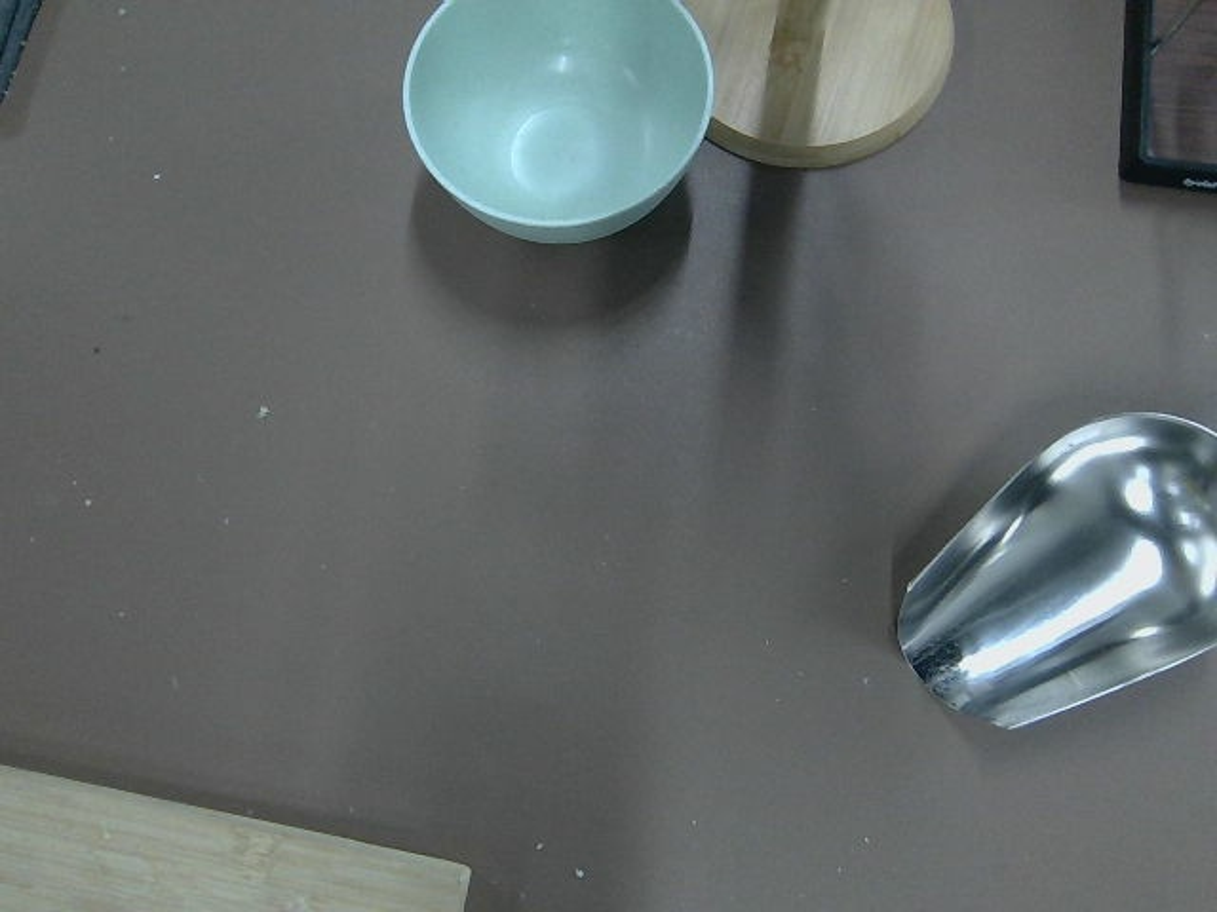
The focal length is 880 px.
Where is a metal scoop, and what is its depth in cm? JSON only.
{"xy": [1075, 588], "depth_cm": 35.5}
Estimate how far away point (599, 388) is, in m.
0.406
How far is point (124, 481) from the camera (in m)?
0.404
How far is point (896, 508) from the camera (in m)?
0.388
